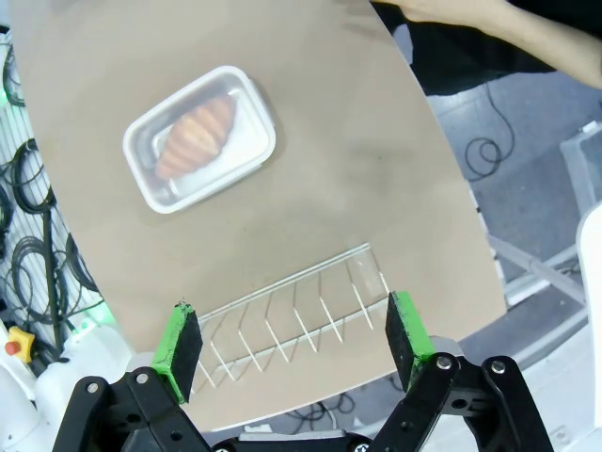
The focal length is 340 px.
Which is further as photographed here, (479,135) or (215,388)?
(479,135)

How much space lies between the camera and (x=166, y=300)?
0.503 metres

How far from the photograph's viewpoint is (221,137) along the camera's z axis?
46.6 centimetres

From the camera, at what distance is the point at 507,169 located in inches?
48.90

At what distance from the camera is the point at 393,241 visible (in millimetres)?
448

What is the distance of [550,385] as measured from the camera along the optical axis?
118.2cm

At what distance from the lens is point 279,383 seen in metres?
0.492

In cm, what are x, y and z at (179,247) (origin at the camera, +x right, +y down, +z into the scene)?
(-18.9, 2.5, 49.2)

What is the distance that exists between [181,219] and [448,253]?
387mm

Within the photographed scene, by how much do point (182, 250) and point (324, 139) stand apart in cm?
26.5

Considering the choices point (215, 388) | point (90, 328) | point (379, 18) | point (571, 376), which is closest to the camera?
point (379, 18)

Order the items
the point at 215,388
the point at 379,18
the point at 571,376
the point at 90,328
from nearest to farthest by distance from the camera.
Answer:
the point at 379,18, the point at 215,388, the point at 90,328, the point at 571,376

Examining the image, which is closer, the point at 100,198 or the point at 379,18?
the point at 379,18

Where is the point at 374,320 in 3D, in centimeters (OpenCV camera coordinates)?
(9.9, 12.7, 46.4)

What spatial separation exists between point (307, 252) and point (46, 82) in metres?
0.633

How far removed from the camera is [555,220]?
4.050ft

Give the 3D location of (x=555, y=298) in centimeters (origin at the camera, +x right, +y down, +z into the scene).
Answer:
(117.9, 32.1, 127.5)

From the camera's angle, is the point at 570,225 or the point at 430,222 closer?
the point at 430,222

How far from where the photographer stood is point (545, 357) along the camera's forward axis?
4.278 feet

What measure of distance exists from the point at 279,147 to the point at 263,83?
0.329 ft

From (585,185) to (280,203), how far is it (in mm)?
1465

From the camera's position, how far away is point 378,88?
16.95 inches

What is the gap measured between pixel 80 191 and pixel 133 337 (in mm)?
274
